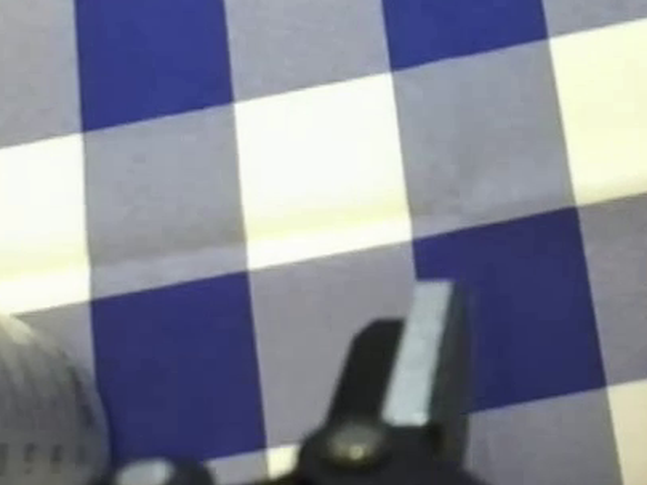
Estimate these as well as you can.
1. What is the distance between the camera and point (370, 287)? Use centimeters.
29.0 cm.
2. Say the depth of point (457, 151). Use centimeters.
29.0 cm.
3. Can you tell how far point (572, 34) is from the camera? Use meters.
0.286 m.
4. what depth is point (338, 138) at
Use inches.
11.8 in.
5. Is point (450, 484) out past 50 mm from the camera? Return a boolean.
True
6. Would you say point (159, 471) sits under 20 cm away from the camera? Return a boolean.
True
